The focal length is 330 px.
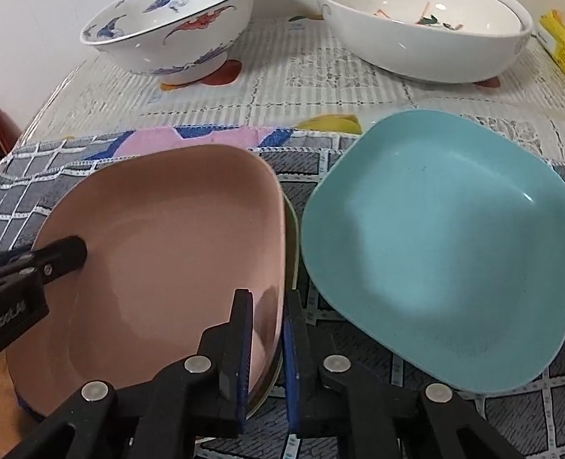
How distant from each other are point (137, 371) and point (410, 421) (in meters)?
0.13

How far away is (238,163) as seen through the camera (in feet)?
0.51

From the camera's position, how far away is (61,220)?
15.6 cm

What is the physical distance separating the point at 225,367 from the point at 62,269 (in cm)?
11.9

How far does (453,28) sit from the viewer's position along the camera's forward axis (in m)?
0.26

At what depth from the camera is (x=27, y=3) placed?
291mm

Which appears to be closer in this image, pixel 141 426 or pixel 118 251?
pixel 141 426

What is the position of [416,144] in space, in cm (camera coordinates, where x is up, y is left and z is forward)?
(5.0, -8.1, 18.3)

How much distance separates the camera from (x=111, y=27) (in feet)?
0.87

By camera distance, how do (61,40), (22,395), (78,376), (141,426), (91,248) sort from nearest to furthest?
1. (141,426)
2. (22,395)
3. (78,376)
4. (91,248)
5. (61,40)

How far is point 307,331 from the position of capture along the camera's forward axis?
96 mm

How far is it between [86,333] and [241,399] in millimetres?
125

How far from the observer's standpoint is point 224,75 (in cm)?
28.1

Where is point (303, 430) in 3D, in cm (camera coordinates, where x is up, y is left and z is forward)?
(-4.5, -0.5, 6.5)

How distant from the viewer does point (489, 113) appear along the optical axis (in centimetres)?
20.1

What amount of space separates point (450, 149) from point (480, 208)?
0.04 m

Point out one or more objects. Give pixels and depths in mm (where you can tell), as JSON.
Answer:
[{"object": "crane-painted bowl", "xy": [172, 15]}, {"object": "pink square plate", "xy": [172, 258], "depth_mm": 164}, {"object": "teal square plate", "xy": [442, 248], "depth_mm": 161}]

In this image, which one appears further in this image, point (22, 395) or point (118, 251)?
point (118, 251)
